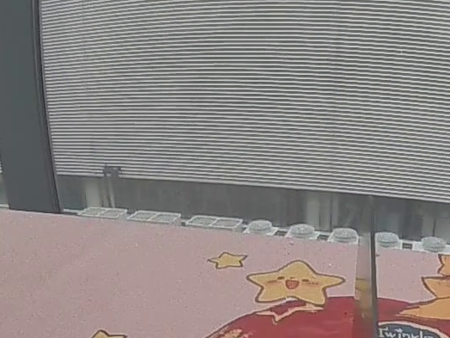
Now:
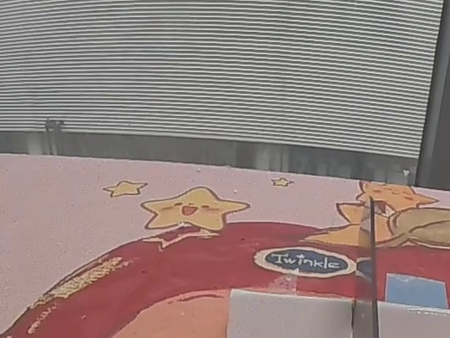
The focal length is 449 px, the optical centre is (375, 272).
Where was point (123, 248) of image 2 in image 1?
[240, 320]
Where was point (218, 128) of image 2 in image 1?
[284, 186]
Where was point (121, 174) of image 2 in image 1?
[221, 245]
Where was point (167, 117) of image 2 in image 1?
[235, 174]
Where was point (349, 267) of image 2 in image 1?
out of view
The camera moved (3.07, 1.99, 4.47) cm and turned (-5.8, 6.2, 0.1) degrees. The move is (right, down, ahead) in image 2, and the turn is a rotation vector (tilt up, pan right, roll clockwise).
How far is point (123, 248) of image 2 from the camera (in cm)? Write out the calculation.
Same point in image 1: (240, 320)
Lens distortion: too large to triangulate
Depth ≈ 27.4 cm
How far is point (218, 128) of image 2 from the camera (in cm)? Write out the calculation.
Same point in image 1: (284, 186)
Lens distortion: too large to triangulate
Depth ≈ 113.5 cm
